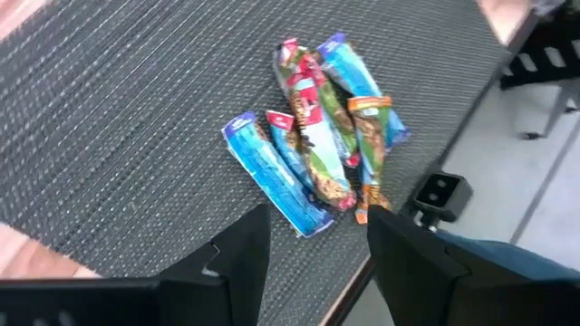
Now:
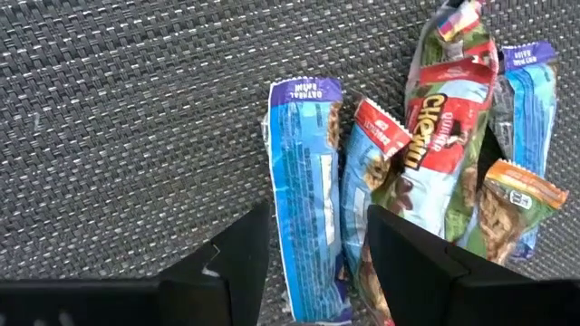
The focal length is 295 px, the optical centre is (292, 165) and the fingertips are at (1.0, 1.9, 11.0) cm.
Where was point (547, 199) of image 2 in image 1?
[383, 104]
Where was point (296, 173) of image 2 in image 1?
[256, 161]
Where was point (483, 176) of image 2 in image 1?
[348, 110]
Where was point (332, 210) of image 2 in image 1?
[283, 168]
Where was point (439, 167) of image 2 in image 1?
[314, 121]
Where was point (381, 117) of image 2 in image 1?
[277, 115]
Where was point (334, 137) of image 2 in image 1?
[263, 136]
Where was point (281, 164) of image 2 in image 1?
[247, 161]
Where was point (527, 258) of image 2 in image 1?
[409, 136]
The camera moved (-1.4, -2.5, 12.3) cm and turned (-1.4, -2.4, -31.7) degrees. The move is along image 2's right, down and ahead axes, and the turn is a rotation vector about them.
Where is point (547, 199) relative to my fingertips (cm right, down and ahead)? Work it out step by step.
Match in image 1: (383, 104)
Lens distortion: small
Corrected for the turn = (383, 104) rotated by (1.4, 2.4, 31.7) degrees = (417, 157)
Parallax in x = 417 - 547 = -130 px
Pixels from centre = 417 - 292 = 125 px
Depth = (focal length · move right - pixels from centre · move ahead) / parallax = (295 · (-1.4) - 125 · 12.3) / (-130) = (-413 - 1537.5) / (-130) = -1950.5 / (-130) = 15.0 cm
Right of the camera ≈ 13.2 cm
Down from the camera ≈ 1.7 cm
Offset = (right, down, depth) - fingertips = (13.2, 1.7, 15.0) - (1.0, 1.9, 11.0) = (12.2, -0.2, 4.0) cm
Would the fingertips close on that exact spot? no
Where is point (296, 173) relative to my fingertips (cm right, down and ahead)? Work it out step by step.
Match in image 1: (256, 161)
Lens distortion: small
Corrected for the turn = (256, 161) rotated by (1.4, 2.4, 31.7) degrees = (277, 139)
Parallax in y = 139 - 173 = -34 px
Pixels from centre = 139 - 165 = -26 px
Depth = (focal length · move down - pixels from centre · move ahead) / parallax = (295 · (-2.5) - (-26) · 12.3) / (-34) = (-737.5 - (-319.8)) / (-34) = -417.7 / (-34) = 12.3 cm
Right of the camera = (x - centre x) · depth / focal length = (296 - 292) · 12.3 / 295 = 0.2 cm
Down from the camera = (y - centre y) · depth / focal length = (173 - 165) · 12.3 / 295 = 0.3 cm
Offset = (right, down, depth) - fingertips = (0.2, 0.3, 12.3) - (1.0, 1.9, 11.0) = (-0.8, -1.6, 1.3) cm
Would the fingertips close on that exact spot? no
